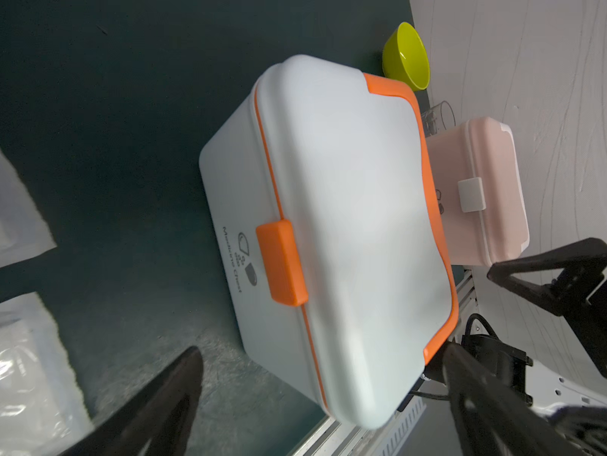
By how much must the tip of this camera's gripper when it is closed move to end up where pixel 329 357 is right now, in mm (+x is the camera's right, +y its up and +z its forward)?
(7, -19, 48)

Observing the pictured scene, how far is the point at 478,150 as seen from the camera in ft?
1.148

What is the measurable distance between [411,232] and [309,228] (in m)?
0.089

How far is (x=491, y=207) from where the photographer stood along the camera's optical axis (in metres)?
0.349

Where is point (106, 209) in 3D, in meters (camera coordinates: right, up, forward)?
(-0.150, 0.014, 0.206)

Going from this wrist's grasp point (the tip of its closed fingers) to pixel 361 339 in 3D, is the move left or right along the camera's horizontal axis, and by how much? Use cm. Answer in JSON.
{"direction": "right", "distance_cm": 2.6}

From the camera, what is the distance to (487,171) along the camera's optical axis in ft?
1.138

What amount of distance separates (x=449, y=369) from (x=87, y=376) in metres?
0.233

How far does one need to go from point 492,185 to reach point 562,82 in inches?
11.93

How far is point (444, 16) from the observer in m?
0.554

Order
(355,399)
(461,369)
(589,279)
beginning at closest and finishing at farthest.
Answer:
(461,369) → (355,399) → (589,279)

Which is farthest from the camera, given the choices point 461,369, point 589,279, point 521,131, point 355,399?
point 521,131

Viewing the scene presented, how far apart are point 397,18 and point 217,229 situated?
0.589m

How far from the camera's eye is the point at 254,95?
0.146m

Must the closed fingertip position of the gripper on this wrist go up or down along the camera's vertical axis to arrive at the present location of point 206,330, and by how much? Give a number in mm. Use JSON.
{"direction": "down", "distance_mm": 39}

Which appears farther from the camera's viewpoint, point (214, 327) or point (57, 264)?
point (214, 327)

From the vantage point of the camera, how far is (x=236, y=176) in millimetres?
186

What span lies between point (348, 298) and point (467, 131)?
0.351m

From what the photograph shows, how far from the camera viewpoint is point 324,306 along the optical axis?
0.464ft

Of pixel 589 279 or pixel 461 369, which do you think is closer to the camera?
pixel 461 369

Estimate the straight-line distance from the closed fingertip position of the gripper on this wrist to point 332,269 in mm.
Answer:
51

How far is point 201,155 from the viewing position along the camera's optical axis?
23.7cm

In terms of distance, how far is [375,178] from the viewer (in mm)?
166

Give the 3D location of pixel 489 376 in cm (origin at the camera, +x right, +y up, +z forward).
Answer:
(5.7, -4.2, 7.4)

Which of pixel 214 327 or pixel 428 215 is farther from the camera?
pixel 214 327

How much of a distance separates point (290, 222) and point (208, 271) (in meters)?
0.136

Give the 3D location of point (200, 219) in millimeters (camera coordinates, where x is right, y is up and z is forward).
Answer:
(-95, 8, 247)
